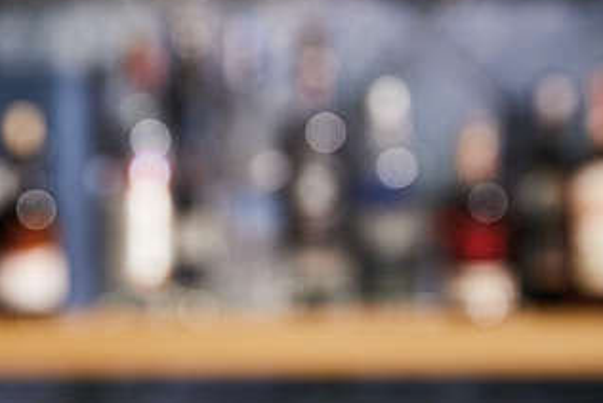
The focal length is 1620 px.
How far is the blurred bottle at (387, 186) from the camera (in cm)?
203.5
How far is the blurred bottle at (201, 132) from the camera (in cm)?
203.7
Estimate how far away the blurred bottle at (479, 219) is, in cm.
202.1
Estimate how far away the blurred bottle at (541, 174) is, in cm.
202.9
